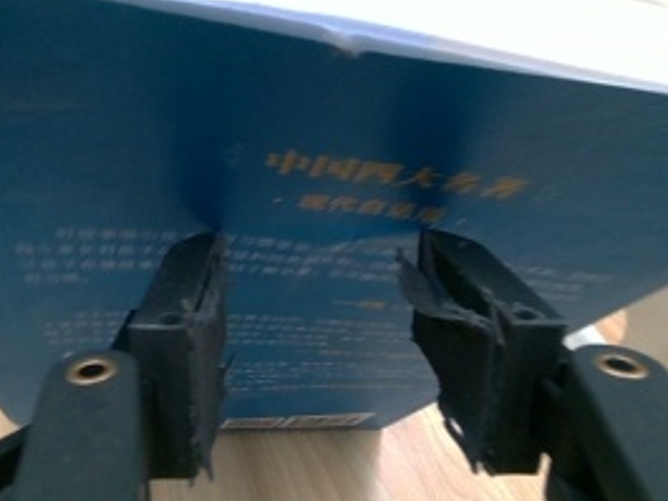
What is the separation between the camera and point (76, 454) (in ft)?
0.173

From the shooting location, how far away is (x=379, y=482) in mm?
269

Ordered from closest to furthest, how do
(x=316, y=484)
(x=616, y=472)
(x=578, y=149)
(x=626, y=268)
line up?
(x=616, y=472) → (x=578, y=149) → (x=626, y=268) → (x=316, y=484)

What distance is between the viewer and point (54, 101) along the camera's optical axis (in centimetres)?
8.1

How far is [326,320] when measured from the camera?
16.9cm

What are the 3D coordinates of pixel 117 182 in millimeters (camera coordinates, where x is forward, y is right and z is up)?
(99, -41, 13)

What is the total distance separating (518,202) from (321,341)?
8.3 cm

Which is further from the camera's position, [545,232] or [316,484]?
[316,484]

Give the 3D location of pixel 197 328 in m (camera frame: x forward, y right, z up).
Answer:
(0.071, -0.018, -0.010)

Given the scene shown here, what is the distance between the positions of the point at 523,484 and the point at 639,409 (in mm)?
255

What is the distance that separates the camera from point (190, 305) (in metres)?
0.073

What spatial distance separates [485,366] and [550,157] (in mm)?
54

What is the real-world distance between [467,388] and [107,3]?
75 millimetres

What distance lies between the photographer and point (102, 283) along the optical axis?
4.42 inches

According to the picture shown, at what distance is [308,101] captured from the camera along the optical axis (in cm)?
9.0

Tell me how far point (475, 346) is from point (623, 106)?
0.185ft

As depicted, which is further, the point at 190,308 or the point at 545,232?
the point at 545,232

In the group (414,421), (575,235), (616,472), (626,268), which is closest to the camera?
(616,472)

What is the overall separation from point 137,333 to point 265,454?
0.700 ft

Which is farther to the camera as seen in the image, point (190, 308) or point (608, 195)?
point (608, 195)

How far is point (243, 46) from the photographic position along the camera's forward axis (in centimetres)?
7.9

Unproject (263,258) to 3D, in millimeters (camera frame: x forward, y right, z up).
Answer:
(130, -17, -2)

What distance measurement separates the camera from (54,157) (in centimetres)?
9.1
